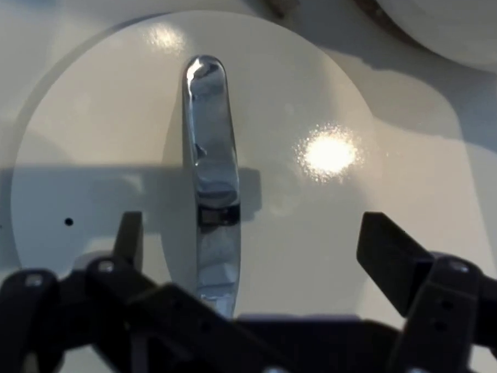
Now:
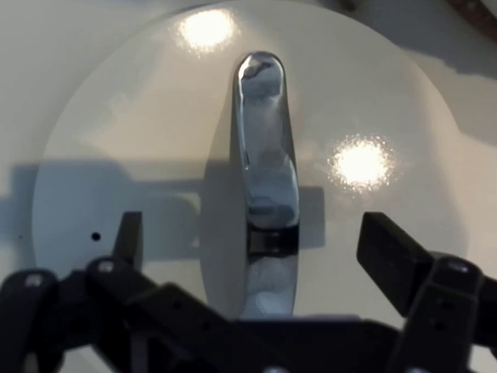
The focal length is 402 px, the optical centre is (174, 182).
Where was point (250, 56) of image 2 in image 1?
[197, 59]
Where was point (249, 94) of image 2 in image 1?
[196, 92]
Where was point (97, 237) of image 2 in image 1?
[70, 222]
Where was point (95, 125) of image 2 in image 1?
[63, 125]
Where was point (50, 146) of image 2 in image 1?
[24, 145]
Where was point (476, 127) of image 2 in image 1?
[389, 114]
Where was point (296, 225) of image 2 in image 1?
[238, 203]
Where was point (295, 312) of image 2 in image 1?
[247, 279]
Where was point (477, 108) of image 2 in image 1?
[389, 98]
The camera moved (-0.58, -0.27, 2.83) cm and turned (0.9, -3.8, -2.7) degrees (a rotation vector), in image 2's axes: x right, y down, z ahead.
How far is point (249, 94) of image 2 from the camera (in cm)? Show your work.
In image 1: (196, 92)
Lens distortion: small
With the camera's turn undone = (196, 92) rotated by (-0.9, 3.8, 2.7) degrees = (227, 100)
Parallax in x = 227 - 249 = -22 px
Pixels from centre = 227 - 174 = 53 px
Depth = (focal length * move right - pixels from centre * move ahead) / parallax = (402 * (-0.58) - 53 * 2.83) / (-22) = (-233.16 - 149.99) / (-22) = -383.15 / (-22) = 17.4 cm
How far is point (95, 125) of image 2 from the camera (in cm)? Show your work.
In image 1: (63, 125)
Lens distortion: small
With the camera's turn undone = (63, 125) rotated by (-0.9, 3.8, 2.7) degrees = (94, 128)
Parallax in y = 128 - 125 = 3 px, too small to triangulate
Estimated depth: about 18.1 cm
